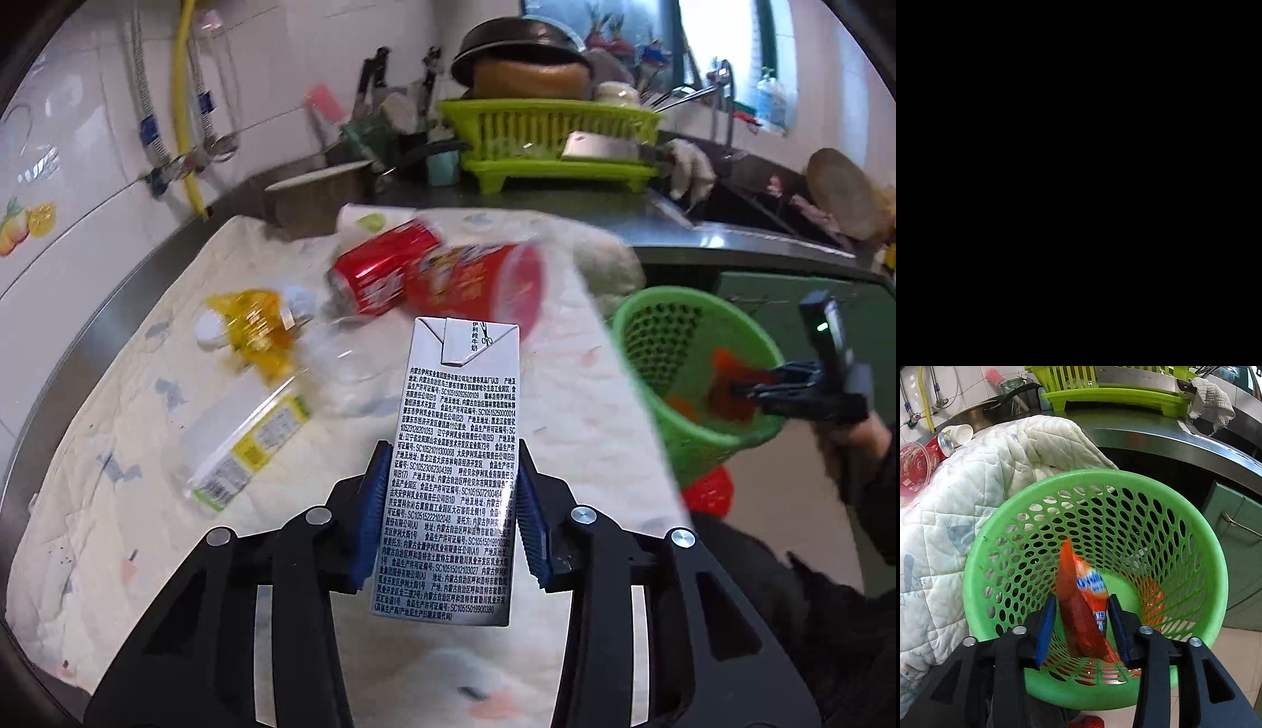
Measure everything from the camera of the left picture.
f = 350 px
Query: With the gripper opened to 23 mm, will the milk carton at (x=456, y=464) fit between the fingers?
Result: no
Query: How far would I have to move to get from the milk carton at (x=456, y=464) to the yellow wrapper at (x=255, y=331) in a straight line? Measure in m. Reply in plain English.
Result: The actual distance between the milk carton at (x=456, y=464) and the yellow wrapper at (x=255, y=331) is close to 0.198 m.
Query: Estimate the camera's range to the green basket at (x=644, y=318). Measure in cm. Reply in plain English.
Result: From where the picture was taken, the green basket at (x=644, y=318) is about 43.9 cm away.
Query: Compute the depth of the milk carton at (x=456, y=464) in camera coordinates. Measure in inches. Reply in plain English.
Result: The milk carton at (x=456, y=464) sits 4.1 in from the camera.
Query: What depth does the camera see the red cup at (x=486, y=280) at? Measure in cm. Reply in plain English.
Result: The red cup at (x=486, y=280) appears at a camera distance of 22.7 cm.
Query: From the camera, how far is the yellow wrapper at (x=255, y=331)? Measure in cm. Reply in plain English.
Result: The yellow wrapper at (x=255, y=331) appears at a camera distance of 22.5 cm.
